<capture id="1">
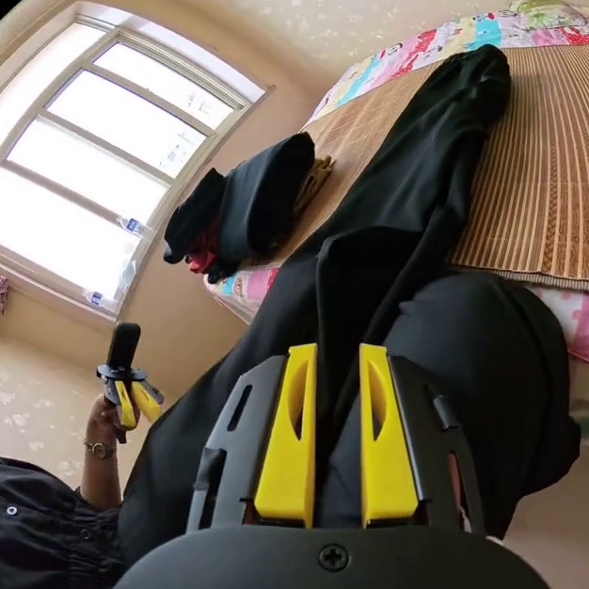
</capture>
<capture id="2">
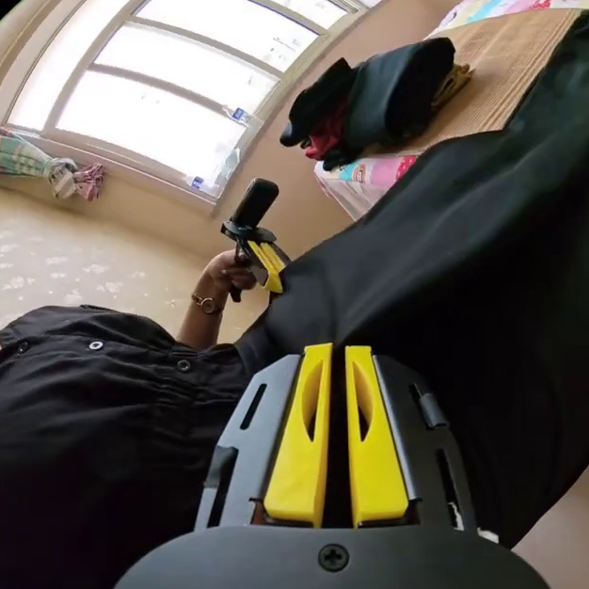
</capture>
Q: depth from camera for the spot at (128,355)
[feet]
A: 0.8
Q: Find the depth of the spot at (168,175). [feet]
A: 4.8
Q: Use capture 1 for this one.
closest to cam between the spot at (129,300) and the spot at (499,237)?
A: spot at (499,237)
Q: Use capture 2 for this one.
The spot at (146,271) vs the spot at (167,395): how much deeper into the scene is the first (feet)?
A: 2.9
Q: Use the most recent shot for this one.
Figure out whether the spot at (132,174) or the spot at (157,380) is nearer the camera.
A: spot at (157,380)
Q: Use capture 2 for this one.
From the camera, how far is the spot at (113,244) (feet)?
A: 3.8
